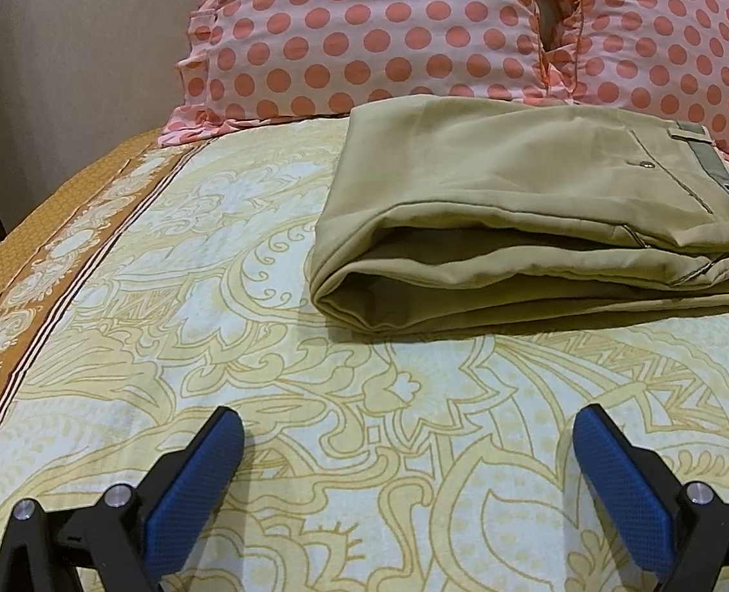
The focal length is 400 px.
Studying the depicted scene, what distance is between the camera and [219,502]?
0.101 metres

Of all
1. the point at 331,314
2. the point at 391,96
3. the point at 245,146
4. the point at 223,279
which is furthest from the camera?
the point at 391,96

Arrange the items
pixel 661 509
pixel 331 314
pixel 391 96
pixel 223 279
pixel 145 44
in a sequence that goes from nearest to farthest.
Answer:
1. pixel 661 509
2. pixel 331 314
3. pixel 223 279
4. pixel 391 96
5. pixel 145 44

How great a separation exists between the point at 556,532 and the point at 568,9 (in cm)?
61.6

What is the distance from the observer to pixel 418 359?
13.9 centimetres

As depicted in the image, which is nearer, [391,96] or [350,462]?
[350,462]

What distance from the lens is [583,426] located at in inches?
3.82

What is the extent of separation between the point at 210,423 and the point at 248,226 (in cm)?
14.6

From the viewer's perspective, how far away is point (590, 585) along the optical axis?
6.9cm

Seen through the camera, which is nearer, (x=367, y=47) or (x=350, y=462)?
(x=350, y=462)

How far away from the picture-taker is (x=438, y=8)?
0.352 m

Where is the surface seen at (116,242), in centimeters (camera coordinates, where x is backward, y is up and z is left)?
(-23.7, 3.7, 17.4)

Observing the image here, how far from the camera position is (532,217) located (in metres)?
0.129

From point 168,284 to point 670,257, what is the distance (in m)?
0.238

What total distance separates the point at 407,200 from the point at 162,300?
12.8 centimetres

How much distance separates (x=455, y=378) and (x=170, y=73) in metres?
0.638

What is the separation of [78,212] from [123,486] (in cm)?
34.7

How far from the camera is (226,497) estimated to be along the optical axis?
4.05 inches

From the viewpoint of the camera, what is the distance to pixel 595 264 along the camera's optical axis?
0.427 ft

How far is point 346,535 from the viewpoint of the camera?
0.093 metres

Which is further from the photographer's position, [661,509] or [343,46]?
[343,46]

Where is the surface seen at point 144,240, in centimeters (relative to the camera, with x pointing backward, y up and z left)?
(-23.2, 3.7, 14.6)

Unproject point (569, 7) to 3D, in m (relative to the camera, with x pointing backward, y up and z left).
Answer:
(-0.394, 0.416, -0.273)
